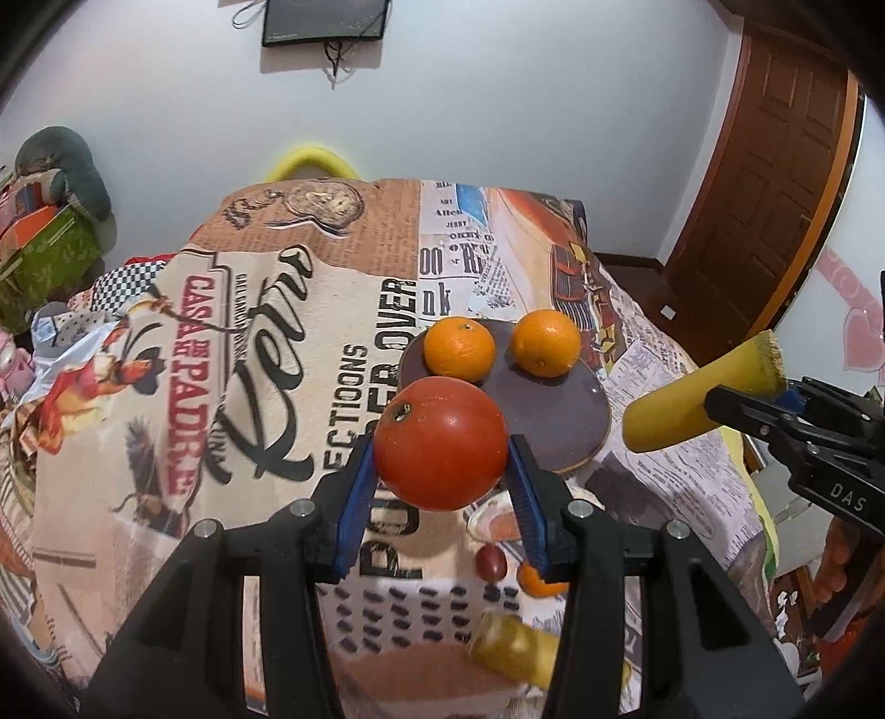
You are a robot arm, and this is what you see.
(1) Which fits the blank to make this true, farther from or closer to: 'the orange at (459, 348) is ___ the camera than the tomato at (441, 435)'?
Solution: farther from
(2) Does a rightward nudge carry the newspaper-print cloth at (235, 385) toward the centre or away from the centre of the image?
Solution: toward the centre
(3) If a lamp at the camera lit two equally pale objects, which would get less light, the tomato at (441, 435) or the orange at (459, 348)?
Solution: the orange
